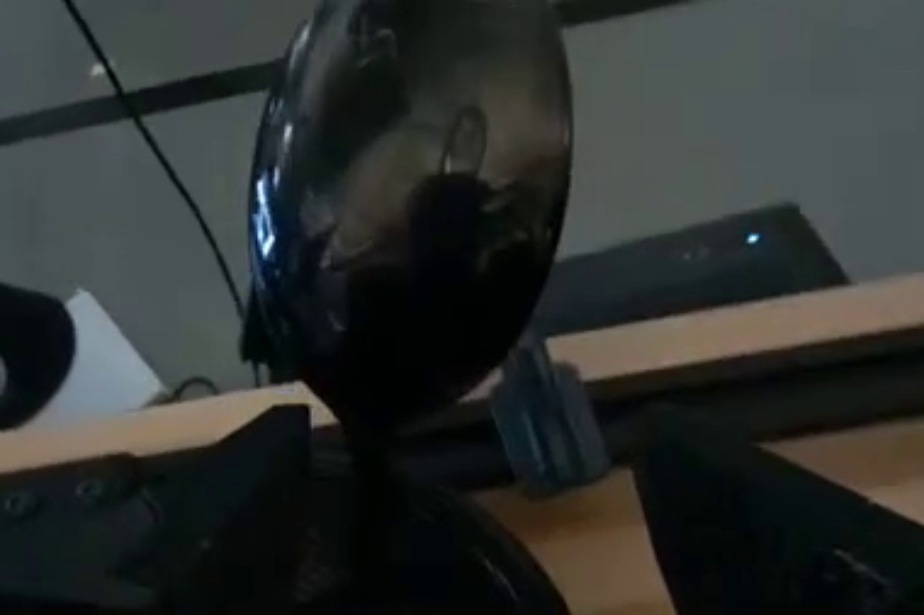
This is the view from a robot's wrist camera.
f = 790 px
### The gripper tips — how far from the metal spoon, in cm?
3.8 cm

